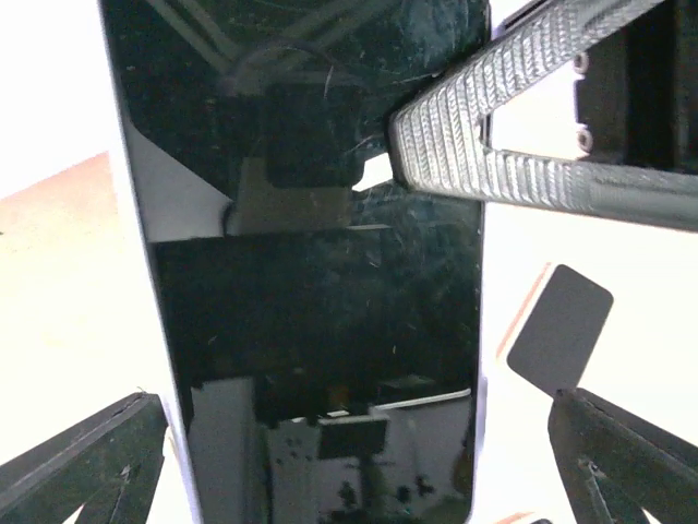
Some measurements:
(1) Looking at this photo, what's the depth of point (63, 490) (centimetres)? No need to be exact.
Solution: 7 centimetres
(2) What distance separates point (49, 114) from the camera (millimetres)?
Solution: 420 millimetres
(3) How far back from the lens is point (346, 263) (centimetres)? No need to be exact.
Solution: 9 centimetres
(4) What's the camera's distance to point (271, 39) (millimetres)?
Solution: 76 millimetres
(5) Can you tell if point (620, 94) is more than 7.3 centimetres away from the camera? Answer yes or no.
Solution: Yes
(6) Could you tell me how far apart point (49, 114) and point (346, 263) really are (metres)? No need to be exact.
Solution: 0.47 metres
